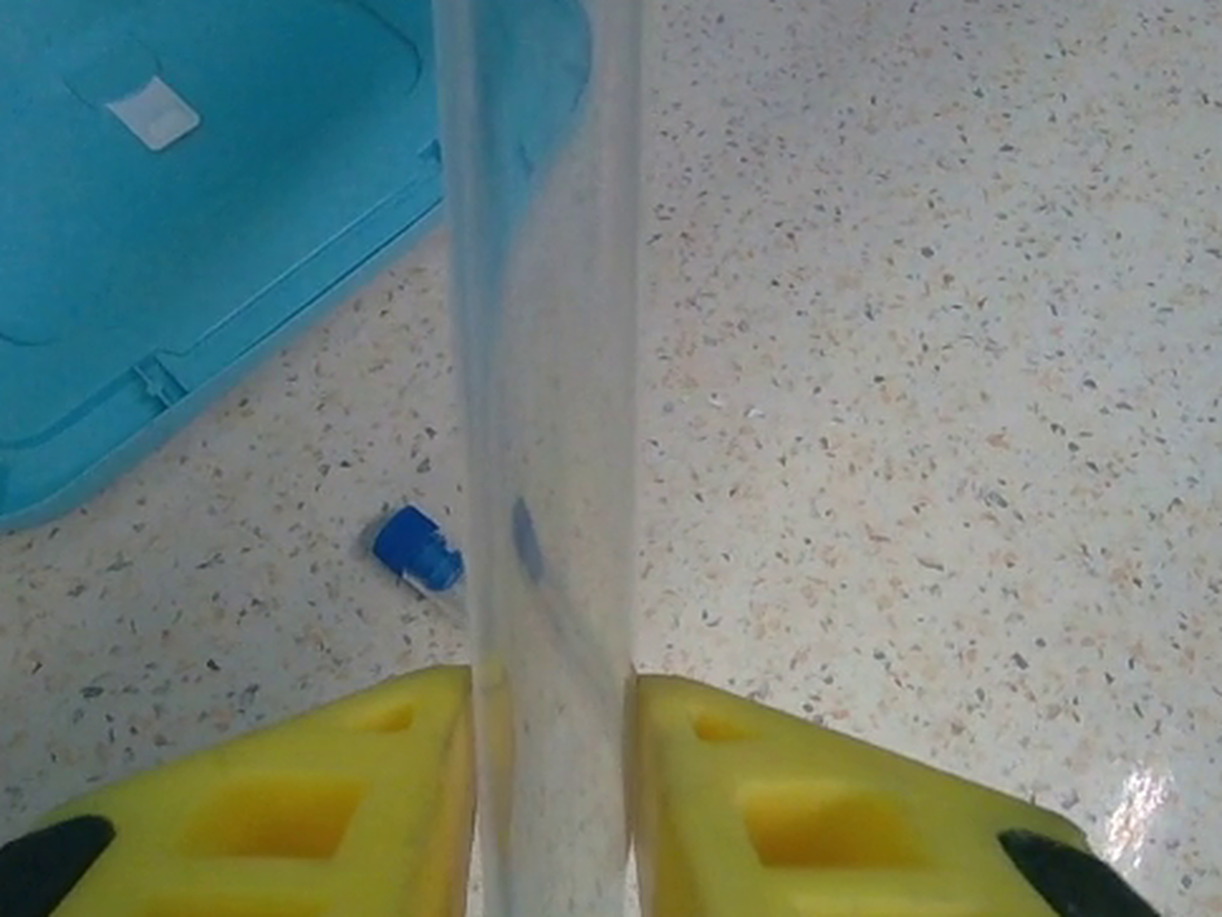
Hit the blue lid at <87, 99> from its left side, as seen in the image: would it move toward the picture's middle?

yes

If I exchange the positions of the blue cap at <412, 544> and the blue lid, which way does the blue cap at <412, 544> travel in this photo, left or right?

left

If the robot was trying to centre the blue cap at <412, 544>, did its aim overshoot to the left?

no

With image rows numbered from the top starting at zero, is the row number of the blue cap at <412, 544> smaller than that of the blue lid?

no

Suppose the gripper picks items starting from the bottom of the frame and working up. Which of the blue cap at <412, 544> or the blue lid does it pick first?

the blue cap

